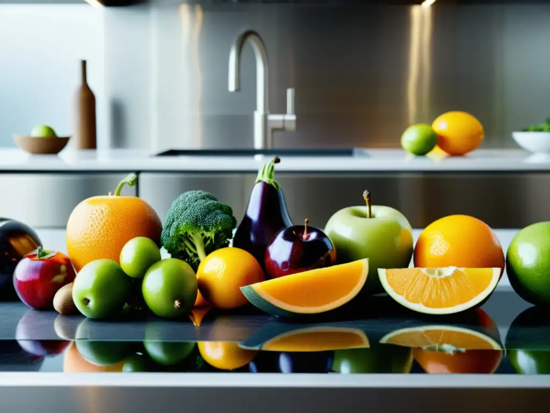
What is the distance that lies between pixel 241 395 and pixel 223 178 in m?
1.95

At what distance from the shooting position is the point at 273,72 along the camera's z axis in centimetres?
320

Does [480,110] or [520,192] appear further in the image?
[480,110]

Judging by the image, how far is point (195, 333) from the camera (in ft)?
2.23

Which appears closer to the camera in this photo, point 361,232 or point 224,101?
point 361,232

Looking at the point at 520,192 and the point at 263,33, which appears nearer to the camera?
the point at 520,192

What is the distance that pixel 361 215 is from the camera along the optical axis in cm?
88

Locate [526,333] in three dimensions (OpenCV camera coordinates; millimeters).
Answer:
(246, 124, 697)

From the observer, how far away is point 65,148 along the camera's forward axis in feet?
10.5

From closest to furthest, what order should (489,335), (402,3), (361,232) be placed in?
(489,335) < (361,232) < (402,3)

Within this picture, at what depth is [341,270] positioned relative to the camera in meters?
0.75

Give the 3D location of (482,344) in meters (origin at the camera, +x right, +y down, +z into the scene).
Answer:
(0.19, 0.13, 0.65)

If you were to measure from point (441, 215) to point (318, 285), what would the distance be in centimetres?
185

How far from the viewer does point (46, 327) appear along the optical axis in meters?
0.71

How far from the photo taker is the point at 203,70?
10.5ft

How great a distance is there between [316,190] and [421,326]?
1775 millimetres

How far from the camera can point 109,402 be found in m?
0.54

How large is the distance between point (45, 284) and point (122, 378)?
0.91ft

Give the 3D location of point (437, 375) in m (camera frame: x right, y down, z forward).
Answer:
(0.13, 0.13, 0.55)

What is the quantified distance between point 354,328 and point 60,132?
9.18 ft

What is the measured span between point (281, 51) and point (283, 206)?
2414mm

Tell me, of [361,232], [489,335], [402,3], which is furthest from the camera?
[402,3]

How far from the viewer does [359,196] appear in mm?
2463
